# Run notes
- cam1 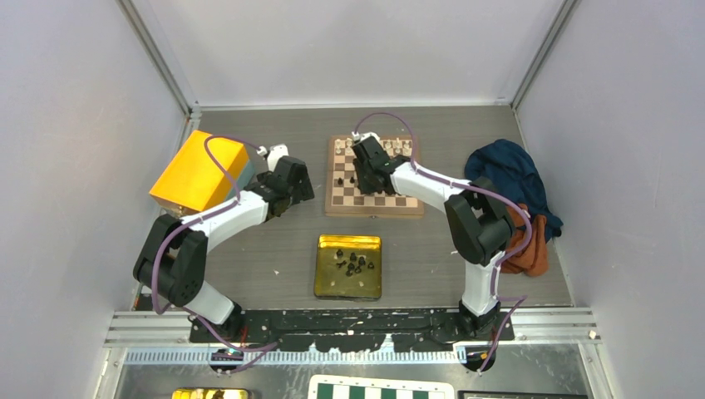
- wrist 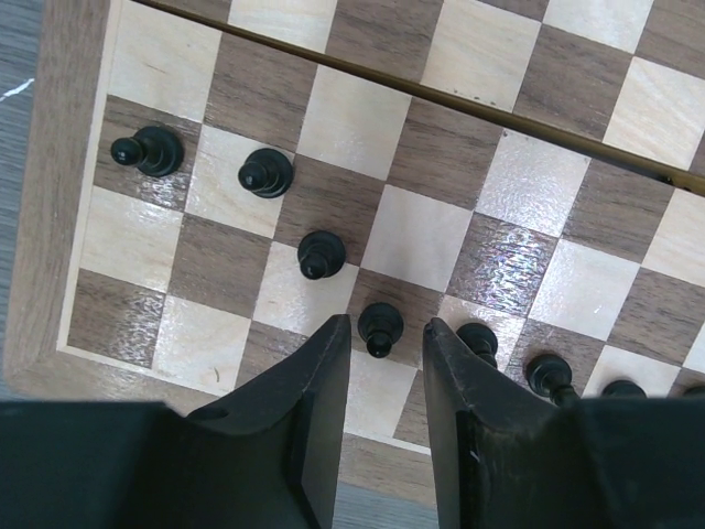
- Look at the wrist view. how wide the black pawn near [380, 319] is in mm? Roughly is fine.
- 16 millimetres
